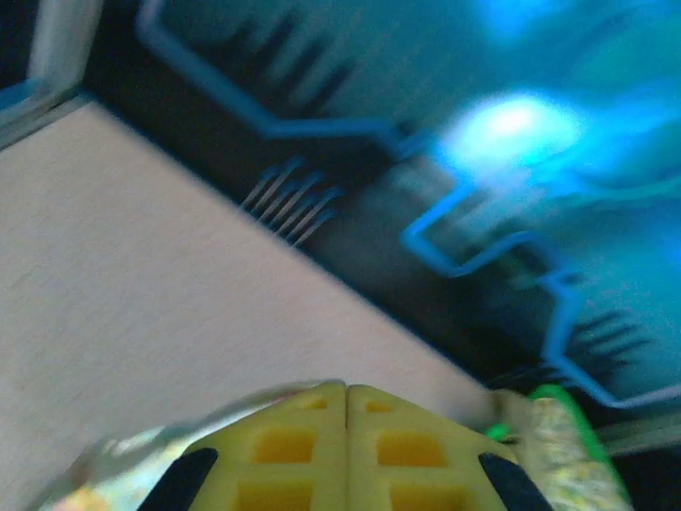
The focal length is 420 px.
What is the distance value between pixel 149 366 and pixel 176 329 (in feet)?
0.184

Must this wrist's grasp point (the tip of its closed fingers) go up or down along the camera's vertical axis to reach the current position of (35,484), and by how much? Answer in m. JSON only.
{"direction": "down", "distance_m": 0.164}

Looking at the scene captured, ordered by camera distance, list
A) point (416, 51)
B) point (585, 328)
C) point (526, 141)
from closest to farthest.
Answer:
point (416, 51)
point (526, 141)
point (585, 328)

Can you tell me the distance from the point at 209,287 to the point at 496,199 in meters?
0.425

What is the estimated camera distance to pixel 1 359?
38.4cm

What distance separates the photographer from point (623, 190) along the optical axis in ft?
1.805

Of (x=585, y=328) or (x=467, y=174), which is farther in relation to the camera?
(x=585, y=328)

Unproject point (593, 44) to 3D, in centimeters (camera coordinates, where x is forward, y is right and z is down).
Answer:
(45.5, 28.1, -23.4)

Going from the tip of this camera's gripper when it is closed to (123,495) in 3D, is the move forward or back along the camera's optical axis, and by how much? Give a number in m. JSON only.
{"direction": "forward", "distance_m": 0.267}

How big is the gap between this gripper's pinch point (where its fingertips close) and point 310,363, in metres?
0.526

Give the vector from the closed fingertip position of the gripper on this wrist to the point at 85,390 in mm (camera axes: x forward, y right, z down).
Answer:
(319, -257, 102)

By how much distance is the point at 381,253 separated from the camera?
70.4 cm

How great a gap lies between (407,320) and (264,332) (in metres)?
0.315

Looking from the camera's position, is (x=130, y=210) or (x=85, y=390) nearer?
(x=85, y=390)

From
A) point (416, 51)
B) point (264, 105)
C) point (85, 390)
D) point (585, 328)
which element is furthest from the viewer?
point (585, 328)

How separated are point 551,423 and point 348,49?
68.8 cm

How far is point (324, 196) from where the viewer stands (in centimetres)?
65.3

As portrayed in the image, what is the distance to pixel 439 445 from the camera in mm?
67

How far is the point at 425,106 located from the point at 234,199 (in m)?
0.336

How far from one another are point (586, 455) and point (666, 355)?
0.225 m

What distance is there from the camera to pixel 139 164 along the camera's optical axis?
23.67 inches

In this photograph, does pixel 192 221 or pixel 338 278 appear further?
pixel 338 278

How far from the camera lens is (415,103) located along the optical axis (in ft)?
1.756

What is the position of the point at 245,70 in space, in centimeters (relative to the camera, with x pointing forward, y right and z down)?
(55.2, -12.8, -24.7)

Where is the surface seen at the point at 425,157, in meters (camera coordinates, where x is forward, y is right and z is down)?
(0.579, 0.118, -0.137)

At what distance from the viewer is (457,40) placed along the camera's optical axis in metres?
0.480

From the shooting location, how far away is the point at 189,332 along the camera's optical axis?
513 millimetres
